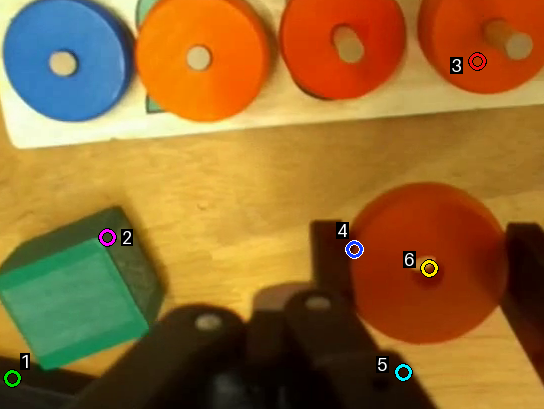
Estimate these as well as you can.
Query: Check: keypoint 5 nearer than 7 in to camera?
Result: Yes
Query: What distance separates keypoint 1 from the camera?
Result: Approximately 10.7 in.
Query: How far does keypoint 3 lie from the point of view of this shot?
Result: I'd say 7.9 in.
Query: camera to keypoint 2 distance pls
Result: Its depth is about 9.3 in.
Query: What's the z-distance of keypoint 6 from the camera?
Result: It's about 6.7 in away.
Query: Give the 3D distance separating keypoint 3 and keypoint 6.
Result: About 2.6 in, straight-line.
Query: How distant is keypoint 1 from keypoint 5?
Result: It's about 8.2 in.
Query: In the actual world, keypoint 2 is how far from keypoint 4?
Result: I'd say 3.9 in.
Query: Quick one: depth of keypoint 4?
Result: I'd estimate 6.6 in.
